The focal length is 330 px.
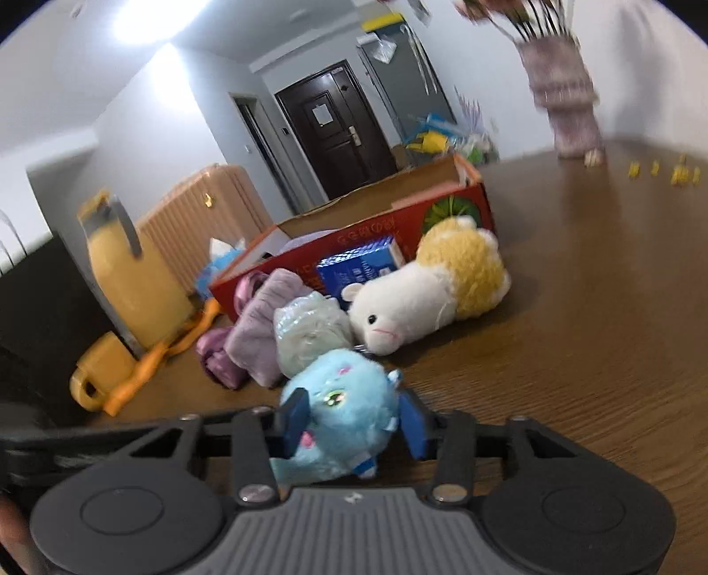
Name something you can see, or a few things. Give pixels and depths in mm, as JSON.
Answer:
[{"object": "blue plush toy", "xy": [341, 412], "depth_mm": 132}, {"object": "blue carton", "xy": [359, 266], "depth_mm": 274}, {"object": "red box", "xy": [367, 235], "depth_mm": 297}, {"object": "wooden table", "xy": [575, 354], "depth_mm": 154}]

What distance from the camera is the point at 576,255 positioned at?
22.3 cm

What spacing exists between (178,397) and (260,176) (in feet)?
10.469

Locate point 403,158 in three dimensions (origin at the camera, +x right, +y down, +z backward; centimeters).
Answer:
(60.6, -204.9, -381.1)

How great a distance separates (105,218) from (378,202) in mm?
488

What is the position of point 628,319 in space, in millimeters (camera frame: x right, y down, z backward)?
(165, 0, -150)

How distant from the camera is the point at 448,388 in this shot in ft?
0.596

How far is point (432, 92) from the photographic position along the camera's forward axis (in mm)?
2339

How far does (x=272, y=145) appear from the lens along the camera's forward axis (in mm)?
3567

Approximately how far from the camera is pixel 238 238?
0.615 meters

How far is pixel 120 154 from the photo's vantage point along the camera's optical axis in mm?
2401

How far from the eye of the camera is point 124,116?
217.9cm

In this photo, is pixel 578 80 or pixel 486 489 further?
pixel 578 80

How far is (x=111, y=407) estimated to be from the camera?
1.273 feet

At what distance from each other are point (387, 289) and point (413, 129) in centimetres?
291.8

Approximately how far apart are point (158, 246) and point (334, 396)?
68.7cm

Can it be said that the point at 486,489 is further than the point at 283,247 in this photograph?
No

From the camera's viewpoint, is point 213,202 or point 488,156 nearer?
point 213,202
